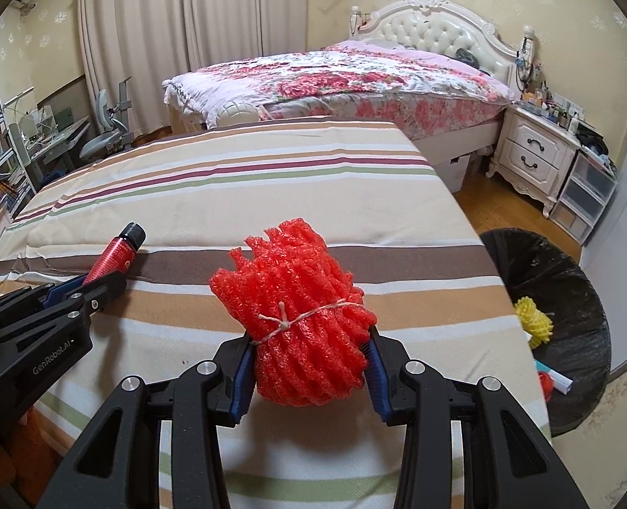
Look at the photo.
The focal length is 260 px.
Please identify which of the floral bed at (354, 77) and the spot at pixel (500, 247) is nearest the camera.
the spot at pixel (500, 247)

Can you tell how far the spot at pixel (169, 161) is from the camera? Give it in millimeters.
294 millimeters

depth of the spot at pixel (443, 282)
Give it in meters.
0.151 meters

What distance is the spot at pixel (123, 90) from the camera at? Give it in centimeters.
142.2 centimeters

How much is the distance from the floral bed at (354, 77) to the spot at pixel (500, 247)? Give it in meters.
0.644 meters

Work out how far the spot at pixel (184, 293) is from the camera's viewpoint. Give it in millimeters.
155 millimeters

